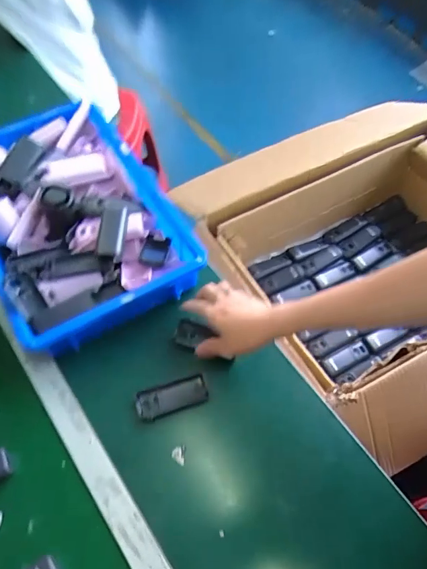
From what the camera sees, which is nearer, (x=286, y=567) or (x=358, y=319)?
(x=358, y=319)

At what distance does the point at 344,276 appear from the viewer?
90.6 centimetres

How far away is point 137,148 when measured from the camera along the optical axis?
1.579 meters

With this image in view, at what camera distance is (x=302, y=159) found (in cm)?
101.2

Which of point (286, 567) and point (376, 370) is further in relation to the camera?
point (286, 567)

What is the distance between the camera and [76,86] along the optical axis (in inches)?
45.89

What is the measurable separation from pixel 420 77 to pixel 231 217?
2.115 m

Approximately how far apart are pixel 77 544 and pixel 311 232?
0.769 m

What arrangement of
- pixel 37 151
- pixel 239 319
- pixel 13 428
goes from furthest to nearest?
pixel 37 151
pixel 13 428
pixel 239 319

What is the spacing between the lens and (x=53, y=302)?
2.012 feet

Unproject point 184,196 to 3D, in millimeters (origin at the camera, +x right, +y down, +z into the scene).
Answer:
(-63, -181, 993)

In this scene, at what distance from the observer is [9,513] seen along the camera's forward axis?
533 millimetres

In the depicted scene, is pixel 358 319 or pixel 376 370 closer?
pixel 358 319

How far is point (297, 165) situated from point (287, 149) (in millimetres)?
43

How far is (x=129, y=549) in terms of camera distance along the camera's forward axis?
18.18 inches

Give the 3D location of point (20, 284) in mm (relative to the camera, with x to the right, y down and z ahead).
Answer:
(-268, 11, 584)

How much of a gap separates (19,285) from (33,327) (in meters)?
0.061

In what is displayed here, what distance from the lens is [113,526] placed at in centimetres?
47.9

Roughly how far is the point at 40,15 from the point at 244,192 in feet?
1.973

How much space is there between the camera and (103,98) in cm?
125.6

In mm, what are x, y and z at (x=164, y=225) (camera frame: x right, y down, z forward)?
(-77, -80, 690)

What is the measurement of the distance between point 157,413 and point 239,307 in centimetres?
19.0

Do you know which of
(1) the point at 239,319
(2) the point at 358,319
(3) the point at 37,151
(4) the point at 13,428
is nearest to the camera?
(2) the point at 358,319
